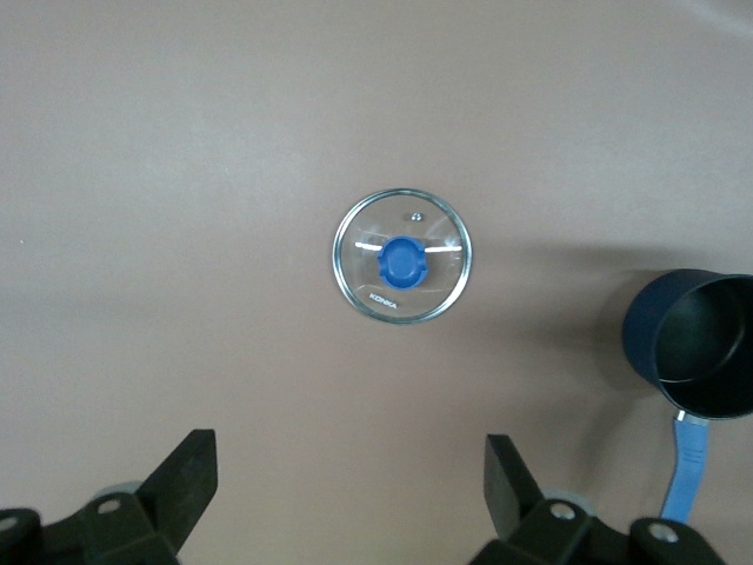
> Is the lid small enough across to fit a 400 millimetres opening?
Yes
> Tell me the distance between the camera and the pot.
The camera is separated from the pot by 584 millimetres.
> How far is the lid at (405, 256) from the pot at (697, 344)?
The lid and the pot sit about 401 millimetres from each other.
